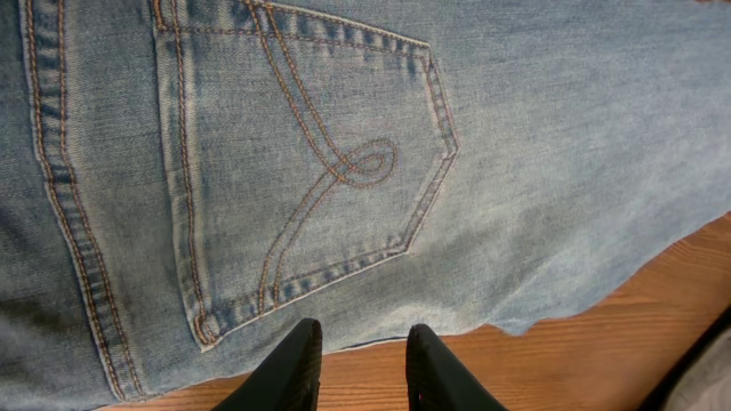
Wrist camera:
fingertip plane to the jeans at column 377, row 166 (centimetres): 12.7
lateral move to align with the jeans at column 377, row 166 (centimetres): 0.7 to the right
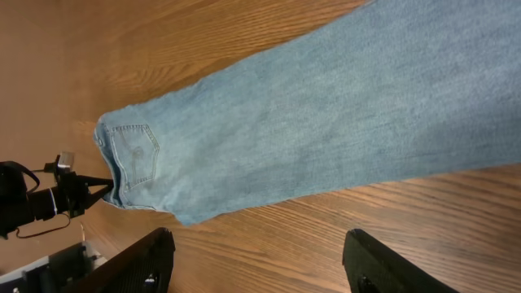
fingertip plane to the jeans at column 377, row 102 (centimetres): 18.7
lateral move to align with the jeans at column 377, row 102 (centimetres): 11.8 to the right
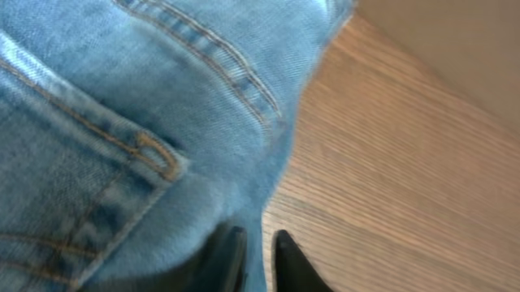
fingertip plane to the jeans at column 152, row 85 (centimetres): 6.6
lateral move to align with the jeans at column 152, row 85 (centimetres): 5.6 to the left
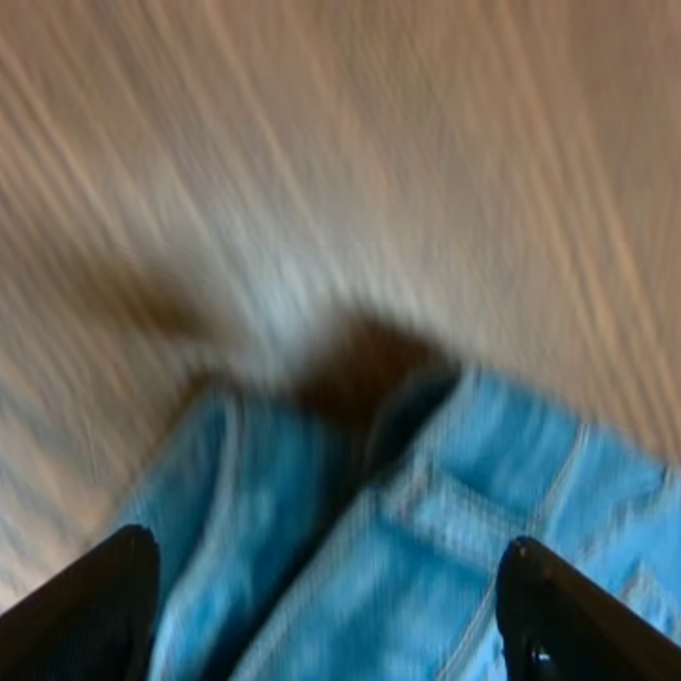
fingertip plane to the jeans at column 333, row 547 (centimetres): 5.5
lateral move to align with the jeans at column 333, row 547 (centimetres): 0.1 to the right
